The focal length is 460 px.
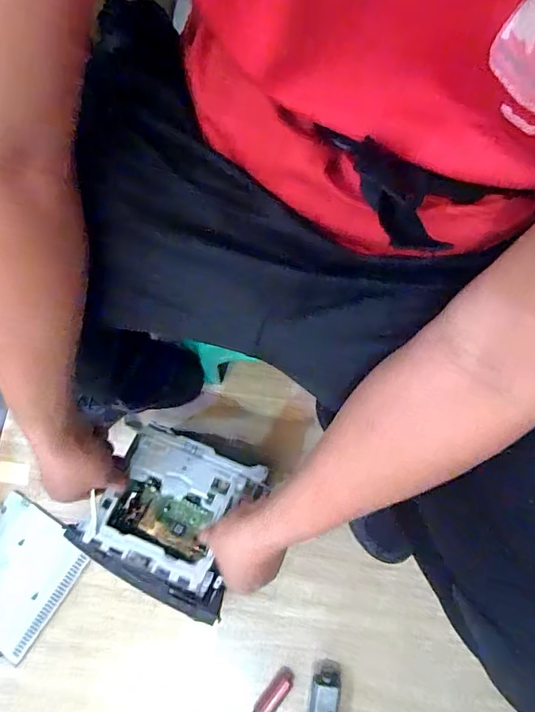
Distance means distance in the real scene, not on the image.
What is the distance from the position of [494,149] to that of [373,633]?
0.639 m

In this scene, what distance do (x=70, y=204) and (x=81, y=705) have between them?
0.670 metres

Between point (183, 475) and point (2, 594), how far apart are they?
1.206 ft

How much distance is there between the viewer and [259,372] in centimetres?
71.3

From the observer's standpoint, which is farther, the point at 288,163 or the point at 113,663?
the point at 113,663

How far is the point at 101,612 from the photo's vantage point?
0.650 meters

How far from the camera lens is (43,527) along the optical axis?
2.171 ft

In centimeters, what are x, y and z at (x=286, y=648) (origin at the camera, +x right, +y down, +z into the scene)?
(2.6, 40.9, 62.9)

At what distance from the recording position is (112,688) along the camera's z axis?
630mm

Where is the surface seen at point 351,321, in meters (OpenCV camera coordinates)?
(0.067, -0.027, 0.366)

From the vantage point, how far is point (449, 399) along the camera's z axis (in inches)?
10.43

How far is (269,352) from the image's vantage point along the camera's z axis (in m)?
0.394

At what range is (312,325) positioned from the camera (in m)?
0.378

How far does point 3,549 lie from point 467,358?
2.270ft

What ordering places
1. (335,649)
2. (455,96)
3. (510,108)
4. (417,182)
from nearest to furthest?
(510,108) < (455,96) < (417,182) < (335,649)

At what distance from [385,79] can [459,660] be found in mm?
698

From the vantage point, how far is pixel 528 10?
0.166 meters

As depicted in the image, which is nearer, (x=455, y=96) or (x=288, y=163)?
(x=455, y=96)

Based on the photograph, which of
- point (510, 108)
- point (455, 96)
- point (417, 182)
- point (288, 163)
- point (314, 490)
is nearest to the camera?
point (510, 108)

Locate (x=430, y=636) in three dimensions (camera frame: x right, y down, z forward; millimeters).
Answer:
(229, 394, 629)

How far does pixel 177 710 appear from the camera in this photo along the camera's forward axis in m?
0.618

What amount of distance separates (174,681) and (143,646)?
0.210ft

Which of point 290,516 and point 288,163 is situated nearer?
point 288,163
